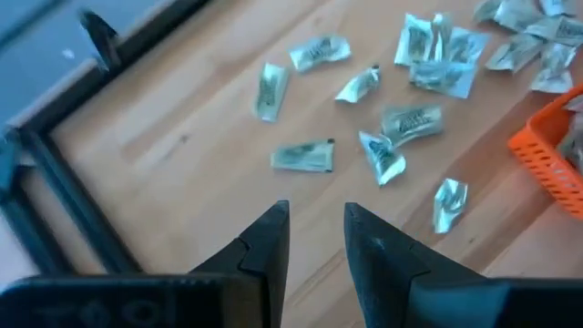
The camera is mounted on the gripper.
Find which of the surface at 97,51 and the bin @ 551,164 lies farther from the camera.

the surface at 97,51

Which is farther from the spot the photo was taken from, the surface at 562,181 or the surface at 256,258?

the surface at 562,181

What's the distance to the surface at 298,108 from the camera position? No need to be exact.

approximately 0.31 meters

I'd like the distance from the camera to the dozen loose sachets @ 400,123. No need to be exact.

approximately 0.29 meters

How far does the camera sit from the surface at 490,44? No need to be exact.

approximately 0.31 meters

What's the length of the vector from the bin @ 551,164 to the surface at 298,108? No need to be exact.

approximately 0.23 meters

What's the depth to the surface at 527,96? No need to be exact.

approximately 0.30 meters

